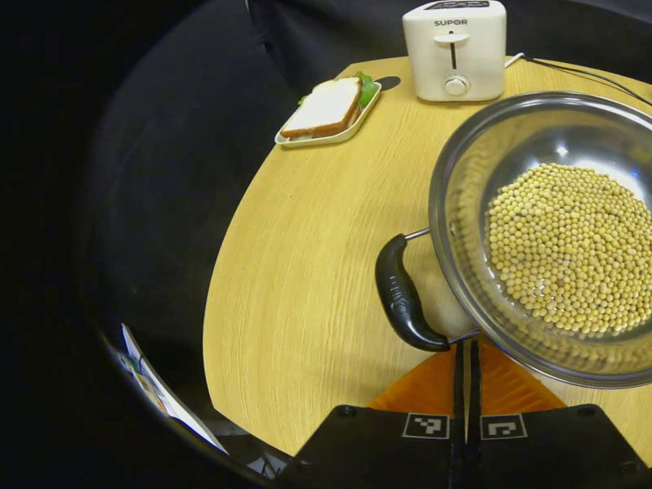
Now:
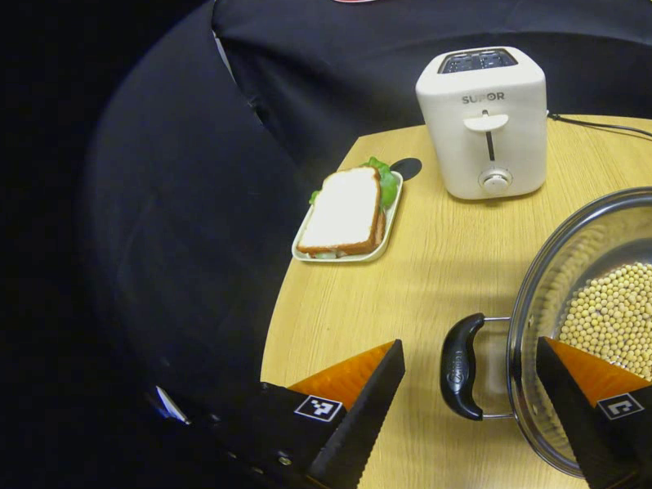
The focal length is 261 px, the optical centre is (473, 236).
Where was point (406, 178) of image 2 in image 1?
[385, 88]
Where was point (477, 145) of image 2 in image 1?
[443, 56]
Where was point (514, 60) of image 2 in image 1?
[488, 5]
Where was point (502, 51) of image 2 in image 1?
[484, 2]
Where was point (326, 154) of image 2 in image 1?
[319, 78]
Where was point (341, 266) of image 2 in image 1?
[315, 148]
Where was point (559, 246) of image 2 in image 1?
[486, 113]
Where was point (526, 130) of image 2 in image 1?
[484, 48]
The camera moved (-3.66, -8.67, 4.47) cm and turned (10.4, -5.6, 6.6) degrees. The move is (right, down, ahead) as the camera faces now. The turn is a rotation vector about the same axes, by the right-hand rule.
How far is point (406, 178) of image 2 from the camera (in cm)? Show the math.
Match in image 1: (385, 88)
Lens distortion: too large to triangulate
Estimated depth ≈ 33.7 cm
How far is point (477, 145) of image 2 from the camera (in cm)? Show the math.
Match in image 1: (443, 56)
Lens distortion: too large to triangulate
Estimated depth ≈ 22.2 cm
